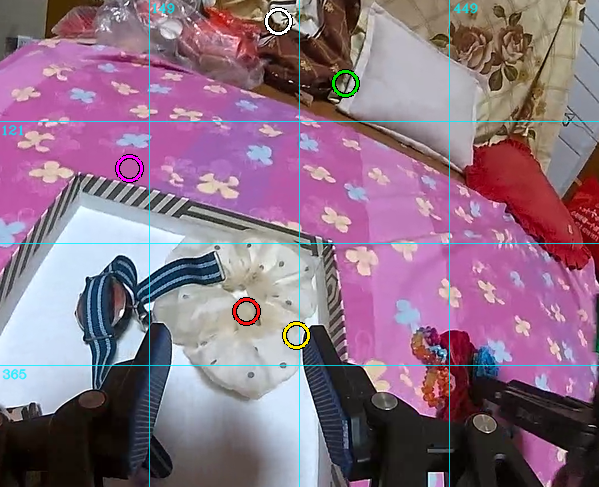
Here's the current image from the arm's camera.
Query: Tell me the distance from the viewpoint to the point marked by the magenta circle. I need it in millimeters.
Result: Measured from the camera, the point marked by the magenta circle is 330 mm away.
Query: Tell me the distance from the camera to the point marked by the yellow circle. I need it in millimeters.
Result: The range from the camera to the point marked by the yellow circle is 223 mm.
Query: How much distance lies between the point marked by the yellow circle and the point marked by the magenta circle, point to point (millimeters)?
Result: Taking depth into account, the point marked by the yellow circle and the point marked by the magenta circle are 247 mm apart.
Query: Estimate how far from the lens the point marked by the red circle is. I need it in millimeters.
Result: By my estimate, the point marked by the red circle is 226 mm from the camera.
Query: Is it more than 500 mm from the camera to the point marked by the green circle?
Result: yes
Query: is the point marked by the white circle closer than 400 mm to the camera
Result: no
